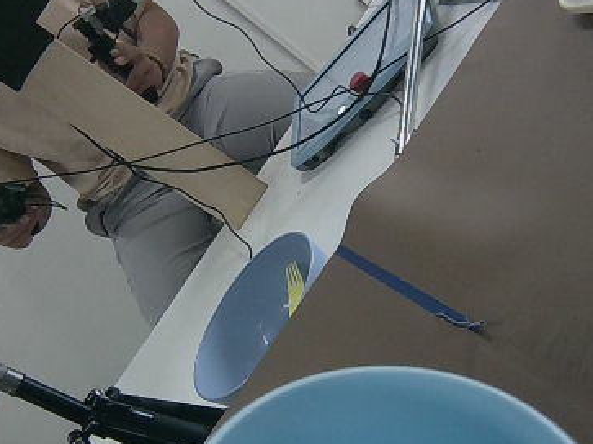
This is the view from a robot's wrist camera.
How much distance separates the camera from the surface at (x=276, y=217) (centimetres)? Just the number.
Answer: 114.4
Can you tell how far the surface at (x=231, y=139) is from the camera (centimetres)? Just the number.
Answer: 151.0
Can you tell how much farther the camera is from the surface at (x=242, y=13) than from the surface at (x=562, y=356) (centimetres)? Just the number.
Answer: 212.5
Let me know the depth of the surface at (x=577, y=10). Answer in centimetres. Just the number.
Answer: 55.1
